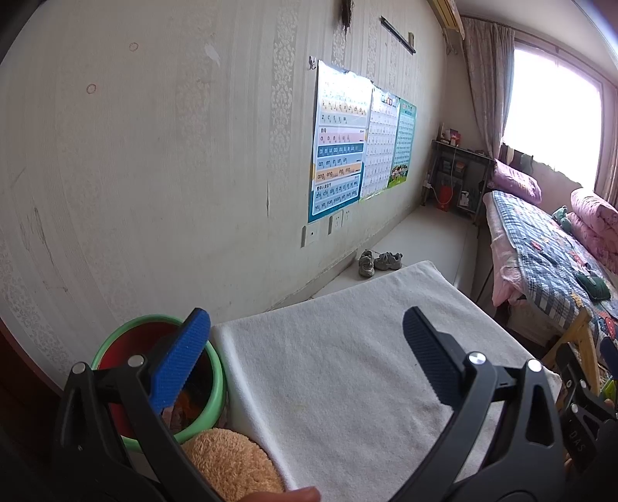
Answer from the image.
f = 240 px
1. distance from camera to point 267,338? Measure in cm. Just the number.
37.4
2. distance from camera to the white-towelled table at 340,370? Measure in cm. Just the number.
32.9
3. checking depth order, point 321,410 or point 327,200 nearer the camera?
point 321,410
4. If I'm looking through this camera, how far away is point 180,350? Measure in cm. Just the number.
7.8
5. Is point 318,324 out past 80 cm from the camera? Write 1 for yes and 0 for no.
0
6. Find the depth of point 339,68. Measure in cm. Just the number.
66.3
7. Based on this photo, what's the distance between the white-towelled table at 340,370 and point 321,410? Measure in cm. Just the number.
7.6
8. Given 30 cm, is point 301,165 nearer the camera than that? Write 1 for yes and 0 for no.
0
